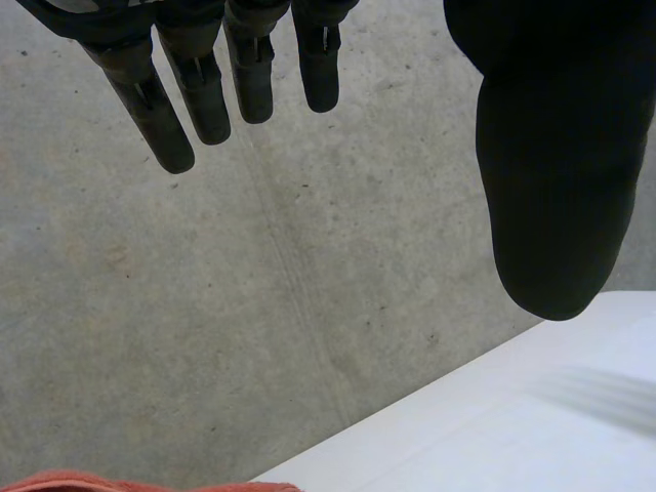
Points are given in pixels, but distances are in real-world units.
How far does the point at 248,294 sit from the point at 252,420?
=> About 206 mm.
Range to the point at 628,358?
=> Roughly 583 mm.
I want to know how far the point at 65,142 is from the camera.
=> Its depth is about 607 mm.
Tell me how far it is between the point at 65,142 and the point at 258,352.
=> It's about 442 mm.
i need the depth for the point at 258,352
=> 669 mm, roughly.
